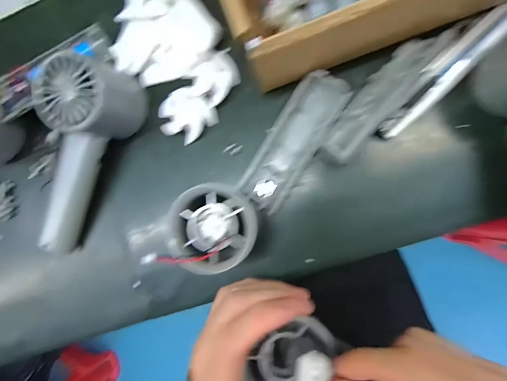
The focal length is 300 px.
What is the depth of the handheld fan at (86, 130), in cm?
23.2
